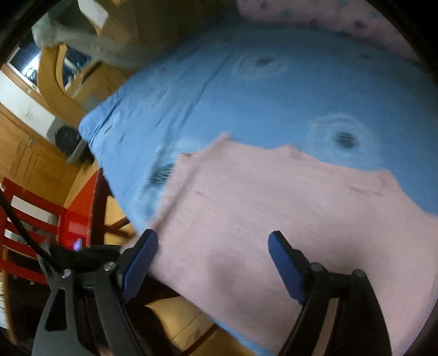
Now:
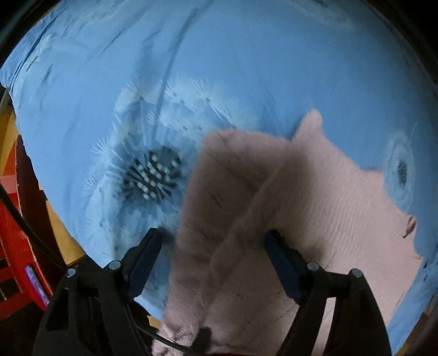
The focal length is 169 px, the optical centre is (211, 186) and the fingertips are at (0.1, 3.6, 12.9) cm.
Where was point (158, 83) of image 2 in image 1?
[172, 142]
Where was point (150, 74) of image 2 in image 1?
[169, 139]
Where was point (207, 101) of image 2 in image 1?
[189, 144]
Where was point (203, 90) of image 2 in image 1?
[189, 141]
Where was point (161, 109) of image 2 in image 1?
[172, 151]
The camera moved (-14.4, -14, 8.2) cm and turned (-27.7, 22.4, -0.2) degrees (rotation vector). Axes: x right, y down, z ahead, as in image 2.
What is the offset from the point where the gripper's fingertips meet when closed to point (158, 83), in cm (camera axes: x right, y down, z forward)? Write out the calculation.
In image 1: (172, 142)
Lens distortion: noticeable, but triangulation still works here
With the camera's turn undone = (172, 142) rotated by (27.7, -22.4, 0.2) degrees = (57, 2)
Shift in x = 57 − 158 = -101 px
Pixels from centre = 57 − 211 = -154 px
Depth = (focal length × move right − pixels from centre × move ahead) / shift = (169 × (-14.4) − (-154) × 8.2) / (-101) = (-2433.6 − (-1262.8)) / (-101) = -1170.8 / (-101) = 11.6 cm
Right of the camera ≈ -4.4 cm
Down from the camera ≈ -8.6 cm
Offset = (right, down, depth) − fingertips = (-4.4, -8.6, 11.6) − (0.1, 3.6, 12.9) = (-4.5, -12.2, -1.3) cm
Between the fingers? no
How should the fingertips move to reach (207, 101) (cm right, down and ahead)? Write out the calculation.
In image 1: (189, 144)
Lens distortion: small
With the camera's turn undone = (189, 144) rotated by (27.7, -22.4, 0.2) degrees = (91, 14)
Shift in x = 91 − 207 = -116 px
Pixels from centre = 91 − 211 = -120 px
Depth = (focal length × move right − pixels from centre × move ahead) / shift = (169 × (-14.4) − (-120) × 8.2) / (-116) = (-2433.6 − (-984)) / (-116) = -1449.6 / (-116) = 12.5 cm
Right of the camera ≈ -0.3 cm
Down from the camera ≈ -6.9 cm
Offset = (right, down, depth) − fingertips = (-0.3, -6.9, 12.5) − (0.1, 3.6, 12.9) = (-0.4, -10.5, -0.4) cm
Between the fingers? no
